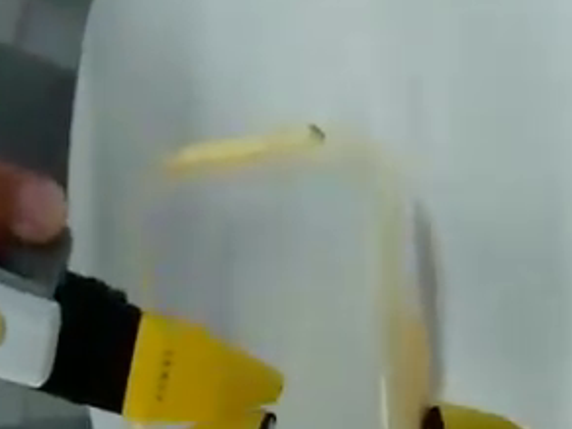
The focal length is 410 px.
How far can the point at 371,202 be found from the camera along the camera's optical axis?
0.617 ft

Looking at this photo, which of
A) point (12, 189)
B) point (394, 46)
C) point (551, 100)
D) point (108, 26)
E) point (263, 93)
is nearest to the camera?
point (12, 189)

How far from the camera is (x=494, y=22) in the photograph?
0.543 feet

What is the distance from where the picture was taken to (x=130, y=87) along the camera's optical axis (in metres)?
0.262

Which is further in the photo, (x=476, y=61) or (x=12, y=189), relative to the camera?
(x=476, y=61)

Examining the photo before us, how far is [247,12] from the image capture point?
224mm

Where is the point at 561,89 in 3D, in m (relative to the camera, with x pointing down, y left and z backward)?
(-0.058, -0.122, -0.152)

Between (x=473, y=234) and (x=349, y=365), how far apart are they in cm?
8.5

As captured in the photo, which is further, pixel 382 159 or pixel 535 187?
pixel 382 159

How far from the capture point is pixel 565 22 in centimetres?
15.0

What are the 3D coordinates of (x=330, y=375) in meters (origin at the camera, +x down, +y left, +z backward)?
(0.079, -0.020, -0.193)

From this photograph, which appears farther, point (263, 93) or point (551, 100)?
point (263, 93)

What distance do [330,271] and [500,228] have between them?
0.081 m

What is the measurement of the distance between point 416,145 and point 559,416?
14.5 cm

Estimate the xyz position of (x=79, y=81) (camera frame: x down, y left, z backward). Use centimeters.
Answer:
(-10.4, 16.8, -29.1)

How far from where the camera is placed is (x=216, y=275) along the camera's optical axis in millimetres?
223

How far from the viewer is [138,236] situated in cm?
25.0

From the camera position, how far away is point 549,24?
153 millimetres

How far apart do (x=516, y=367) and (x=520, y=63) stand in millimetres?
140

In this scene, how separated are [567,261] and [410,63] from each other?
0.384 feet

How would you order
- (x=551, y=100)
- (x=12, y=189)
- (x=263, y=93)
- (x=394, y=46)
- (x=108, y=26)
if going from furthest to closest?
(x=108, y=26)
(x=263, y=93)
(x=394, y=46)
(x=551, y=100)
(x=12, y=189)

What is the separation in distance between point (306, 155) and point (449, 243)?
3.18 inches

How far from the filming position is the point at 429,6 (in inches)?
7.05
